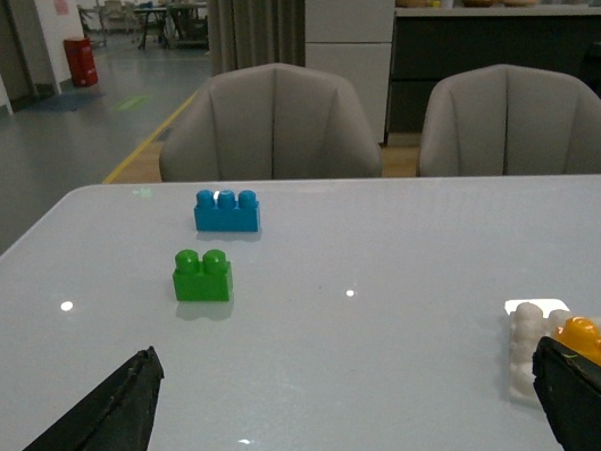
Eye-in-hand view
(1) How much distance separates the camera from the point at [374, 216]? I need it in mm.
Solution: Roughly 760mm.
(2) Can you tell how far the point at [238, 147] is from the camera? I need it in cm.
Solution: Approximately 101.6cm.
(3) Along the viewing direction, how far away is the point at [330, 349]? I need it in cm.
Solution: 47.0cm from the camera.
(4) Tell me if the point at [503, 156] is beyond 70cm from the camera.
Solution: yep
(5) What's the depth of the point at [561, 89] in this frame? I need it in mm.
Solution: I'd estimate 1036mm.
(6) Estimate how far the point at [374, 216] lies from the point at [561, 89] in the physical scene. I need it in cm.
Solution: About 61.3cm, straight-line.
